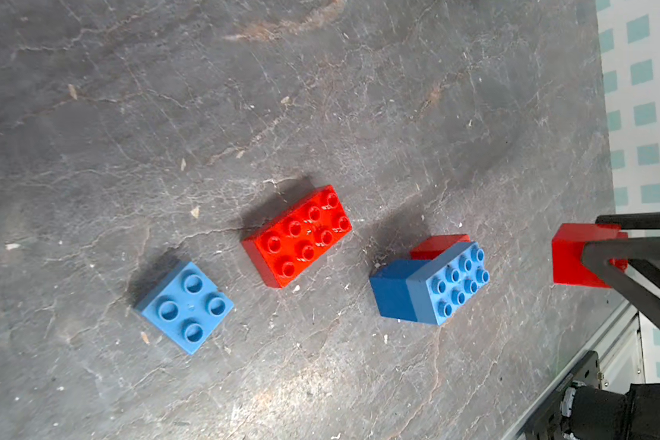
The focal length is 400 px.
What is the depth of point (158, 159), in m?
0.20
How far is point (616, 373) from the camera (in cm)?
63.1
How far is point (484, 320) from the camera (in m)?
0.40
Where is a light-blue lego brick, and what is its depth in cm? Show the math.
Position in the image: (186, 306)
Opposite edges: (159, 283), (214, 329)
Size in the image = sqrt((214 - 159)**2 + (329 - 283)**2) = 72 px
Real size ~ 3.3 cm
Depth = focal length * real size / size in the image = 400 * 3.3 / 72 = 18.3 cm
